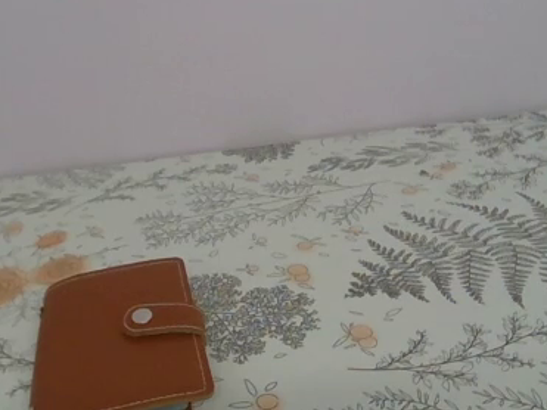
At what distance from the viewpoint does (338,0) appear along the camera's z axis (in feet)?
1.51

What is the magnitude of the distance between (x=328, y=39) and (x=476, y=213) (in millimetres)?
167

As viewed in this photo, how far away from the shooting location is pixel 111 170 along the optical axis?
0.48 metres

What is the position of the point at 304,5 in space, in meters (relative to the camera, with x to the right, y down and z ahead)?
(0.020, -0.139, 0.457)

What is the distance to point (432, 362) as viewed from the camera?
29.0cm

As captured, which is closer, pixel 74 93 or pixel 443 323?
pixel 443 323

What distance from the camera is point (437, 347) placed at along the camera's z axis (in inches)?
11.69

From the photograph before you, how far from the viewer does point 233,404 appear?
0.27m

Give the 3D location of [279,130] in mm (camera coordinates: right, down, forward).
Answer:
(3, -57, 502)

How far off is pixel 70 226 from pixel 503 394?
278mm

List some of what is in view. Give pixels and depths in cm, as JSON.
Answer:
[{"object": "floral tablecloth", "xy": [478, 322], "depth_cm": 31.0}, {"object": "brown leather card holder", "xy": [120, 354], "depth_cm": 27.6}]

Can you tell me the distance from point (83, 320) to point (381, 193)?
210 mm

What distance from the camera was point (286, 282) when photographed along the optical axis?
1.136ft

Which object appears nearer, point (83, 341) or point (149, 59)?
point (83, 341)

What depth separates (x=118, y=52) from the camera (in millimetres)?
456

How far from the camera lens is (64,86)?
462mm

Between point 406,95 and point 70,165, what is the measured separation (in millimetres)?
265

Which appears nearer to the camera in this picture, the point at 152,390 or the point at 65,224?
the point at 152,390
